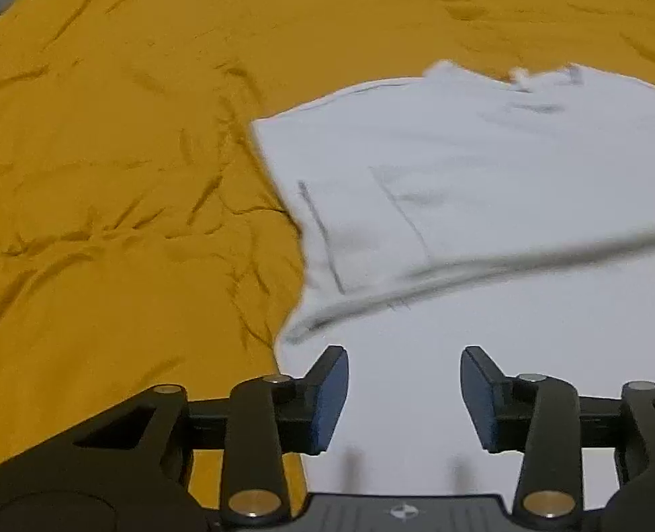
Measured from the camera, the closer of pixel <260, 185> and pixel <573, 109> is pixel <260, 185>.
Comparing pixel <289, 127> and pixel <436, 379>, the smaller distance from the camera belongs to pixel <436, 379>.
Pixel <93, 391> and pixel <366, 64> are 403 millimeters apart.
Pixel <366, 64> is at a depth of 487 millimeters.
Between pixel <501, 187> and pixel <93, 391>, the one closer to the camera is pixel <93, 391>.
